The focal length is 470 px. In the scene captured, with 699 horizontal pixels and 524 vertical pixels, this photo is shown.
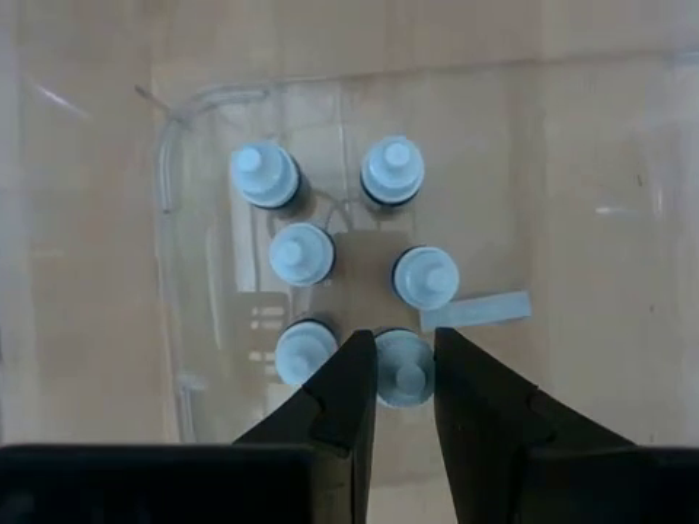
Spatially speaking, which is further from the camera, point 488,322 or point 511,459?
point 488,322

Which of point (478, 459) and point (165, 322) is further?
point (165, 322)

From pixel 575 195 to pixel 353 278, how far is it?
0.284 feet

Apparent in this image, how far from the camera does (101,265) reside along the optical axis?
0.17 meters

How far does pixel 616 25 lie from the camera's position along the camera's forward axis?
170 millimetres

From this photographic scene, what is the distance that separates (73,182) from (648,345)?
0.717 feet

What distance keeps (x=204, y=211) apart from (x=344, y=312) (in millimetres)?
62

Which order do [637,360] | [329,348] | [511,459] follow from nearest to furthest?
1. [511,459]
2. [329,348]
3. [637,360]

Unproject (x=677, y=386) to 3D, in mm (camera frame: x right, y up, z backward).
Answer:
(120, -46, -167)

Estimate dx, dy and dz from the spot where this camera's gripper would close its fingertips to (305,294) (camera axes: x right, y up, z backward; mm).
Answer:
(-30, 8, -62)

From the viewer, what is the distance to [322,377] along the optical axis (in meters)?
0.08

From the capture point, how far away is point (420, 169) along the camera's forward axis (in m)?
0.13

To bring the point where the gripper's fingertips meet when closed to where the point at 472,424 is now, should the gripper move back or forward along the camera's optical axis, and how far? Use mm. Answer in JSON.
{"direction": "back", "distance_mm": 36}

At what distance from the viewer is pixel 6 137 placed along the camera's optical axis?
0.17m

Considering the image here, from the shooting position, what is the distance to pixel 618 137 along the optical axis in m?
0.17

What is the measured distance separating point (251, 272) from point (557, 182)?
0.12 meters

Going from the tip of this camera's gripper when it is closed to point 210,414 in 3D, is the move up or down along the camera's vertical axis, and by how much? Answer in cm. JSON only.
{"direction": "down", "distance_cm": 3.5}

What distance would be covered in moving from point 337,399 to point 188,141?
0.443ft

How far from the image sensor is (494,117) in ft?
0.56

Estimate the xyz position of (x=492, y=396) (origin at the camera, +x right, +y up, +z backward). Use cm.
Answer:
(2.2, -2.0, -7.0)

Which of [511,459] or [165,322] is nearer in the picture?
[511,459]

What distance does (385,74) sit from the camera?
0.17 m

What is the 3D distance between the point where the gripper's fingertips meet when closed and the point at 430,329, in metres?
0.06

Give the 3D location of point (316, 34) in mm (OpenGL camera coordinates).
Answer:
(-12, 83, -173)

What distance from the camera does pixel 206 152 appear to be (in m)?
0.17

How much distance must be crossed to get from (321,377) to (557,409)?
0.118 ft

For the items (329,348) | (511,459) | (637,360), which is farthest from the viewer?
(637,360)
